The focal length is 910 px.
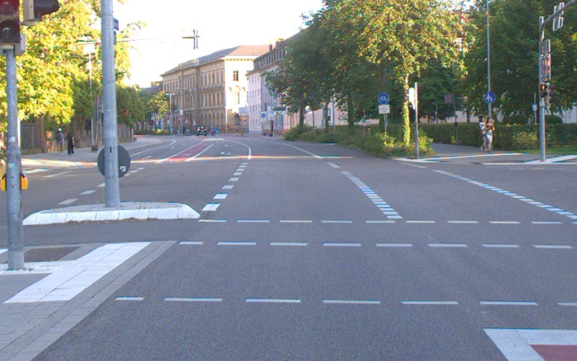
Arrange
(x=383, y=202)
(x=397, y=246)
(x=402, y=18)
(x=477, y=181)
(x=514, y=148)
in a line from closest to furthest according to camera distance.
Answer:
1. (x=397, y=246)
2. (x=383, y=202)
3. (x=477, y=181)
4. (x=402, y=18)
5. (x=514, y=148)

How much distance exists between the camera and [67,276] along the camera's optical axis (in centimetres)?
953

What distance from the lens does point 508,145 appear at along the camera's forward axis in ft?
151

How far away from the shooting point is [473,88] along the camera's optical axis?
5633 centimetres

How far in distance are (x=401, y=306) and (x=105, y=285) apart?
290 centimetres

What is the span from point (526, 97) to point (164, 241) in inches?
1720

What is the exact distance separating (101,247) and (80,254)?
596 millimetres

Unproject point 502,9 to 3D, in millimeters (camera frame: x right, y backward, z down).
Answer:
(11241, -46982, -8556)

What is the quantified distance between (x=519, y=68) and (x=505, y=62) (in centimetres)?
175

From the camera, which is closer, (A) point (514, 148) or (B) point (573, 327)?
(B) point (573, 327)

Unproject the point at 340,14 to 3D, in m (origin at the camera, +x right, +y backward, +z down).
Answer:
(2.46, -42.13, -7.37)

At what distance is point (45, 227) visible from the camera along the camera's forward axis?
15.2m

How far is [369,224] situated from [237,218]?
8.02 ft

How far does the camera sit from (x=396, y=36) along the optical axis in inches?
1687

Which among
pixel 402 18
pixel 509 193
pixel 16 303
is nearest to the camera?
pixel 16 303

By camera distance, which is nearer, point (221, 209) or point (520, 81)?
point (221, 209)

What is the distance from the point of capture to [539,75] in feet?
146

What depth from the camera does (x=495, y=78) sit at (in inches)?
1850

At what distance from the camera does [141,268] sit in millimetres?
9904

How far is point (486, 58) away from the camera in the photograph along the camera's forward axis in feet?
172

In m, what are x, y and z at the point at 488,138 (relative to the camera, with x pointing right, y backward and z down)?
(9.82, -44.35, -1.95)

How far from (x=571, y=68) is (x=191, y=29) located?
20060mm

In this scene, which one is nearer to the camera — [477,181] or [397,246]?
[397,246]
